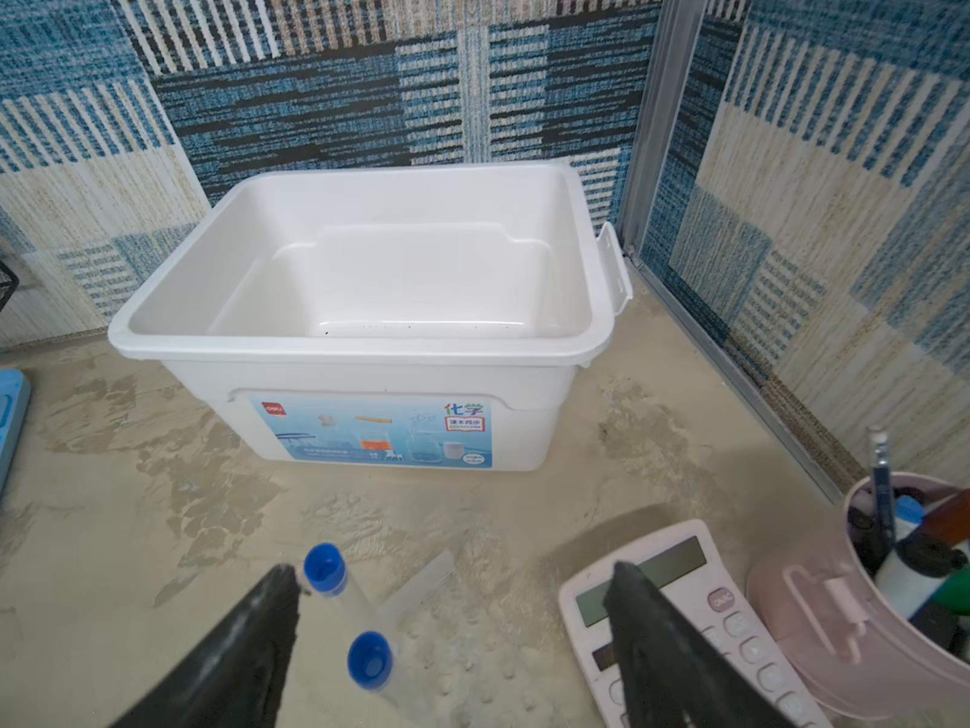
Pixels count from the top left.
Operator: To reach the white bin at pixel (381, 314), does the calculator need to go left or right, judging by the image?
Robot: left
Operator: Would the gripper fingertips be able to reach the test tube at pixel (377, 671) by moving at most 5 cm in a straight line?
Robot: no
Operator: which direction in depth does the calculator travel to get to the test tube: farther from the camera or closer to it?
Robot: closer
Operator: vertically in the picture, does the test tube go down or up to reach the white bin at pixel (381, 314)?
Robot: up
Operator: Relative to where the calculator is, is the white bin at pixel (381, 314) closer to the lens or farther from it?
Robot: farther
Operator: Assuming the calculator stays put, should the white bin at pixel (381, 314) be carried down or up in the picture to reach it?
Robot: down
